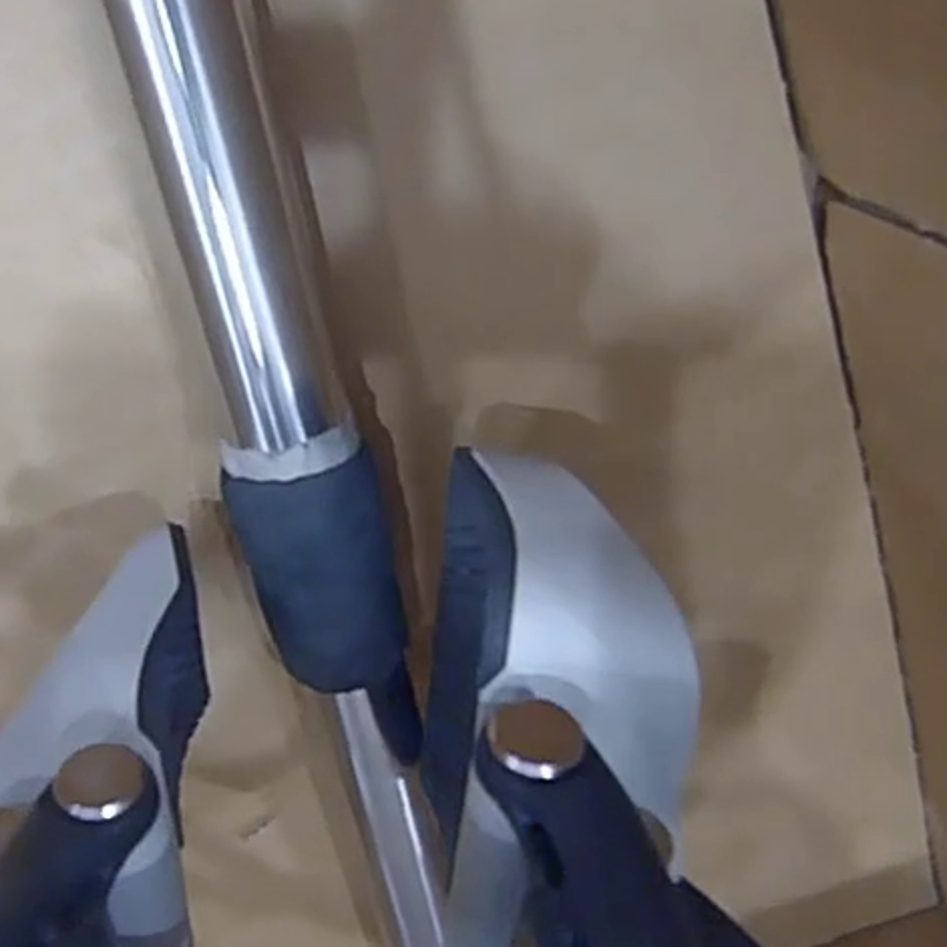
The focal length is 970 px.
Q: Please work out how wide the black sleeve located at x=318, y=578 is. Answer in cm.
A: The real width of the black sleeve located at x=318, y=578 is roughly 1.8 centimetres.
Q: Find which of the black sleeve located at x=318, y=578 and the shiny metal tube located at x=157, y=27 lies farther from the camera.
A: Between the black sleeve located at x=318, y=578 and the shiny metal tube located at x=157, y=27, the one lying at greater depth is the black sleeve.
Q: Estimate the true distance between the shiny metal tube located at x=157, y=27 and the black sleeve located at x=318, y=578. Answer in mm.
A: The estimated distance from the black sleeve located at x=318, y=578 to the shiny metal tube located at x=157, y=27 is 67 millimetres.
